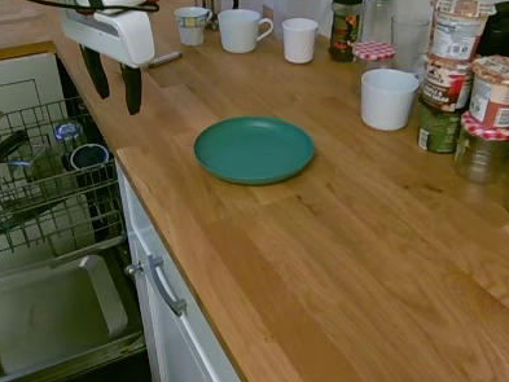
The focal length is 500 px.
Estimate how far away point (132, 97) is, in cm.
76.3
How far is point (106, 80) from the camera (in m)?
0.827
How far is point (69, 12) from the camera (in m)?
0.761
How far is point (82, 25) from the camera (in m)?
0.745
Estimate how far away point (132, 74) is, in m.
0.739
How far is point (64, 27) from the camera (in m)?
0.792
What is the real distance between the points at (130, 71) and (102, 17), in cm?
9.0
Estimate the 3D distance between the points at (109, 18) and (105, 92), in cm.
19.5
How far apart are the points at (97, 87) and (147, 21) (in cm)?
19.1
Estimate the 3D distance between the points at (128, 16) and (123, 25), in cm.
1.6
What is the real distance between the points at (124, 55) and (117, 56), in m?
0.023
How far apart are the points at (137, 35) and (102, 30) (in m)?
0.070
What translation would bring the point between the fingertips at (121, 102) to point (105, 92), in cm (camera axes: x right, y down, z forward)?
-3.1, -1.9, 1.9
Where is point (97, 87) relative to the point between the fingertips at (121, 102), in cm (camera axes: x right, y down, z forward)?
-4.0, -2.6, 0.7
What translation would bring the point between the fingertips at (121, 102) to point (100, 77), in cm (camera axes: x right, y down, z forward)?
-3.4, -4.2, 0.1
